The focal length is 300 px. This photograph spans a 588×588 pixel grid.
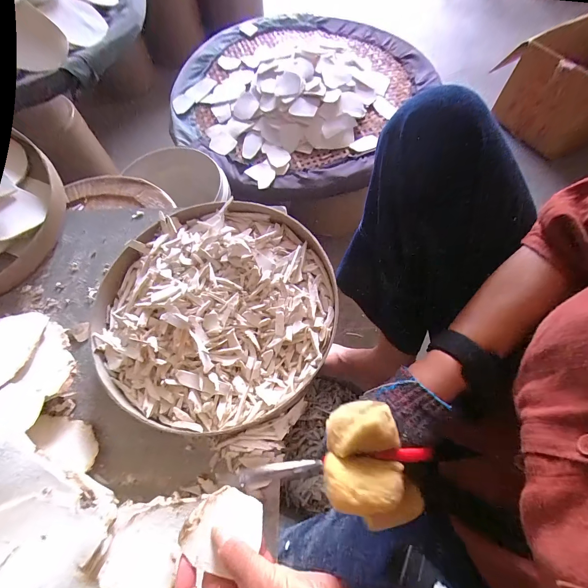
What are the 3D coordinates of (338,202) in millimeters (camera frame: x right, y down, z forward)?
(128, -267, 874)

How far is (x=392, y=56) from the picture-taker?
88.4 cm

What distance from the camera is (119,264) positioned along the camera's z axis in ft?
1.358

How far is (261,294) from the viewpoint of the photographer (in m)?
0.389

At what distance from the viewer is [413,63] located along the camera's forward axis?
88.0 centimetres

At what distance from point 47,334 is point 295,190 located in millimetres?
623

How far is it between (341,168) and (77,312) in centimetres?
66.8

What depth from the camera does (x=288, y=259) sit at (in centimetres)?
40.5

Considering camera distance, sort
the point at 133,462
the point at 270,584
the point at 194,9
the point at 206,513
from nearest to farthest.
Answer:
the point at 270,584 → the point at 206,513 → the point at 133,462 → the point at 194,9

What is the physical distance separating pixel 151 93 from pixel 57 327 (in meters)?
1.075

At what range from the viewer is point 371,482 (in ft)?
0.728

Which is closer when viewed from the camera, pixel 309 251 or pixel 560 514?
pixel 560 514

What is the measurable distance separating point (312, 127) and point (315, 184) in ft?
0.535

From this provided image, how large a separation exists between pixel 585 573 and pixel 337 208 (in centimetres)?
84.6

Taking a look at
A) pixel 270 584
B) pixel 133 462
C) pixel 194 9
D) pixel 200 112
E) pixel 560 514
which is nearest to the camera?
pixel 560 514

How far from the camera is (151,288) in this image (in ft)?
1.228

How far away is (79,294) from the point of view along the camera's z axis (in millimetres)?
437

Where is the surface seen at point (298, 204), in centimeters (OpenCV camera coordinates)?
(1.3, -26.1, 87.0)

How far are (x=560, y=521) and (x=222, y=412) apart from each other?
28.8 centimetres

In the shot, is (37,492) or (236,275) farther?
(236,275)

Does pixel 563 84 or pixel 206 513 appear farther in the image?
pixel 563 84

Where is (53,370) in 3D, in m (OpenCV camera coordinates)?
(-0.293, 0.093, 0.364)

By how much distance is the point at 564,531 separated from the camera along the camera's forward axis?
0.572ft
